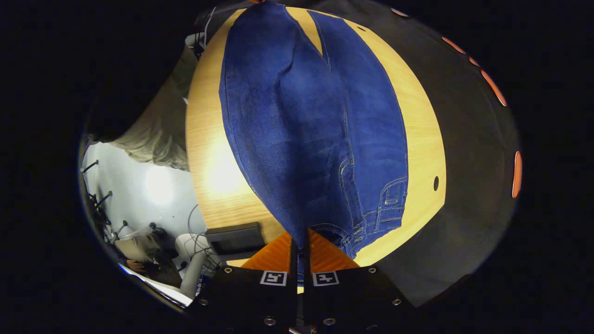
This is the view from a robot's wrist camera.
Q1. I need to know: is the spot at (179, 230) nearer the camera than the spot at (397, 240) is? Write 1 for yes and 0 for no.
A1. 0

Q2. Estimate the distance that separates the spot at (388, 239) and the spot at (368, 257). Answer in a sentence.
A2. It comes to 2.7 in.

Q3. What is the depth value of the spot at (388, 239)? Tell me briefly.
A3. 10.5 in, roughly.

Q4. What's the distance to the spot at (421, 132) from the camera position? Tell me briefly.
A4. Roughly 11.4 in from the viewpoint.

